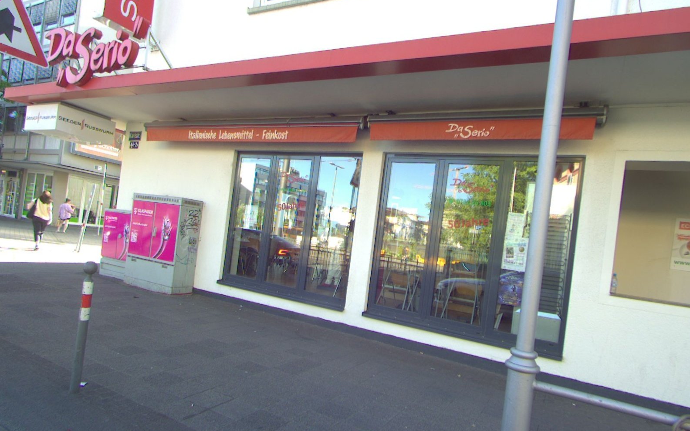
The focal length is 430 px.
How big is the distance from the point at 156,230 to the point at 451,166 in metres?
5.44

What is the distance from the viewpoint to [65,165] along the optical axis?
24656mm

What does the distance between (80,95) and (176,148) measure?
198 centimetres

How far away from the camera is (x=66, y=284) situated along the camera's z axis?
302 inches

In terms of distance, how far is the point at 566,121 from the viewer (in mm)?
2065

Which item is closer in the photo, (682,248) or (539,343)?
(539,343)

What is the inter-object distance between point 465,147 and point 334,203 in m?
11.1

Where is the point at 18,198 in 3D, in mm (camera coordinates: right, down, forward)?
(-19747, -949, 25997)

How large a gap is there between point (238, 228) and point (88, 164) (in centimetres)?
2231

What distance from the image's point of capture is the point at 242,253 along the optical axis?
9.18 m

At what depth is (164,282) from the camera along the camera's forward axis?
778 cm

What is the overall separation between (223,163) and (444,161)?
4.20 m

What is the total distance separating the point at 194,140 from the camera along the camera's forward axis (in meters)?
7.96

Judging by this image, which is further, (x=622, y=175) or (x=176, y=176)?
(x=176, y=176)

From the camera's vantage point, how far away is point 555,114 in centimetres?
205

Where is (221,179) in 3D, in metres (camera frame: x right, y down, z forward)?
(-2.32, -0.64, 8.07)

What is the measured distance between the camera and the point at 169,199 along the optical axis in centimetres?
793

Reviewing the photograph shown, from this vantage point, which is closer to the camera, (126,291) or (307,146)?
(307,146)

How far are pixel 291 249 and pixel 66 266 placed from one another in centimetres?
522

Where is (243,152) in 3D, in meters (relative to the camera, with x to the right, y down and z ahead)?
(-1.87, -1.12, 7.98)

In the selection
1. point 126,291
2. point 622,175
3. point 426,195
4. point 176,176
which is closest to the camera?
point 622,175

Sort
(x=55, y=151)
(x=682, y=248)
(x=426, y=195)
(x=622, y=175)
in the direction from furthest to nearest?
(x=55, y=151) > (x=426, y=195) > (x=682, y=248) > (x=622, y=175)

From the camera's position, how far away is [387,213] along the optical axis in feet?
21.6
